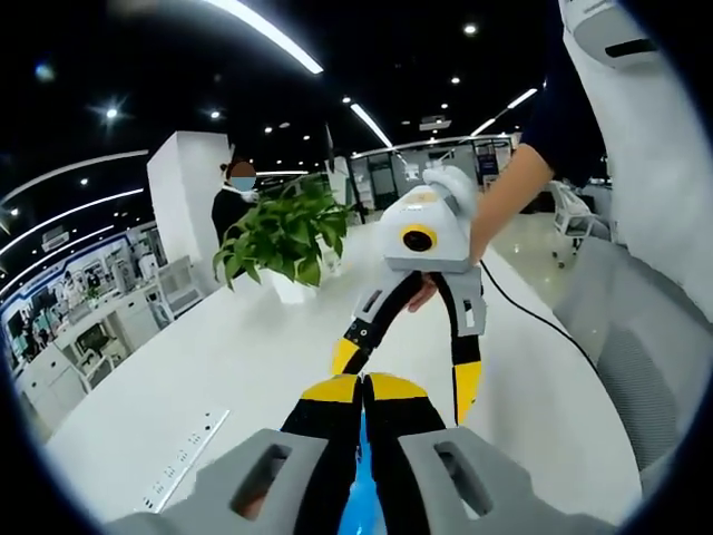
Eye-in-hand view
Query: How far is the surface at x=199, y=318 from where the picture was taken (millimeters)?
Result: 693 mm
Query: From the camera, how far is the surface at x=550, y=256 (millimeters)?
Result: 2313 mm
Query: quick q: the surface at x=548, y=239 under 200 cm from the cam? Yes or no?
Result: No
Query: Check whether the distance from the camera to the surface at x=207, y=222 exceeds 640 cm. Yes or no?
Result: No
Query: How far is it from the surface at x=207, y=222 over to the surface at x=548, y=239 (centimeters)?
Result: 497.4 cm
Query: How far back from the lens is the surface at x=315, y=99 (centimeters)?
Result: 306.3 cm
